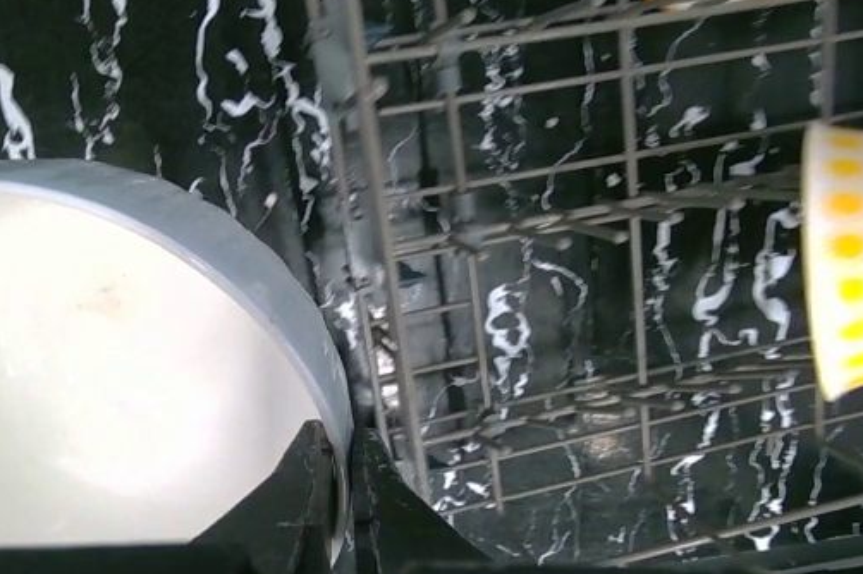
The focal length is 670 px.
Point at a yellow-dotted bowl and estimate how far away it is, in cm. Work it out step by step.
Pixel: (853, 169)
Edges: (853, 131), (853, 389)
Size in the image = 389 − 131 = 258 px
Actual size ≈ 10.3 cm
Distance from the camera = focal length × actual size / size in the image = 670 × 10.3 / 258 = 26.7 cm
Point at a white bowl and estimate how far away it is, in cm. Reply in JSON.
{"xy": [57, 354], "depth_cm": 17.8}
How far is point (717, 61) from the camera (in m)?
0.361
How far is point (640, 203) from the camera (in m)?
0.376
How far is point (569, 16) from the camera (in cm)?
34.3
